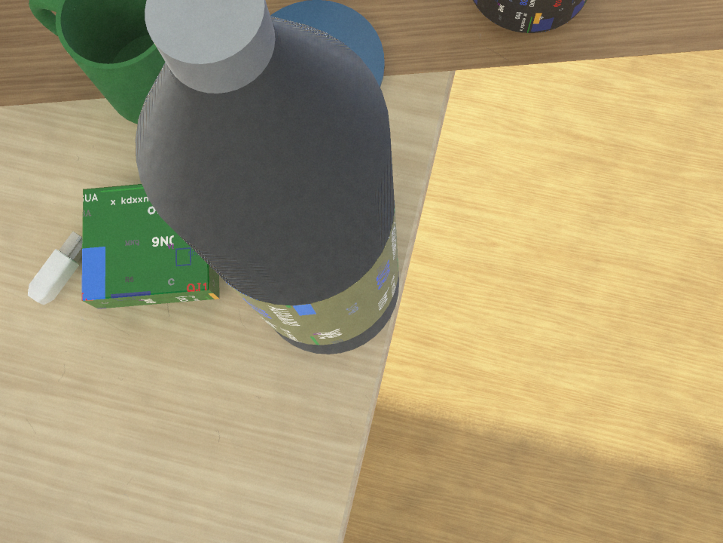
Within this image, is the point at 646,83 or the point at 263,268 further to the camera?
the point at 646,83

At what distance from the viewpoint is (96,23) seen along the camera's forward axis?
504 mm

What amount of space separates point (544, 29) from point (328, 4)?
14.5cm

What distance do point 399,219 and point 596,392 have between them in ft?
2.989

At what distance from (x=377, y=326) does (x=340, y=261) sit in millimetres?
178

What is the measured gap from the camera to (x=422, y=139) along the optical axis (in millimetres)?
519

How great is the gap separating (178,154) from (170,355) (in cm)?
27.7

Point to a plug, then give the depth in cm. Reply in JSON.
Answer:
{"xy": [56, 271], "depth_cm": 49.7}

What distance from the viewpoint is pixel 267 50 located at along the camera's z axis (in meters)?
0.207

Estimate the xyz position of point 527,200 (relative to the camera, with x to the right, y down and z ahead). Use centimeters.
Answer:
(28.9, -12.4, 139.5)

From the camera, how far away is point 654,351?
52.02 inches

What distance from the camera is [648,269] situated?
4.441 ft

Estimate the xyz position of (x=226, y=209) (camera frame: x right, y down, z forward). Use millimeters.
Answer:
(-42, -19, 248)

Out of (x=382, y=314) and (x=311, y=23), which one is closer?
(x=382, y=314)

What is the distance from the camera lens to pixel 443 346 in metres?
1.344

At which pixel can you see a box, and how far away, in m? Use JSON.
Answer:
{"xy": [137, 254], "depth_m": 0.483}

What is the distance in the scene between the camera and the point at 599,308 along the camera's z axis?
134.3 centimetres

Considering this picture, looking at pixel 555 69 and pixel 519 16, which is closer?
pixel 519 16

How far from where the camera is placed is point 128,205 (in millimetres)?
490
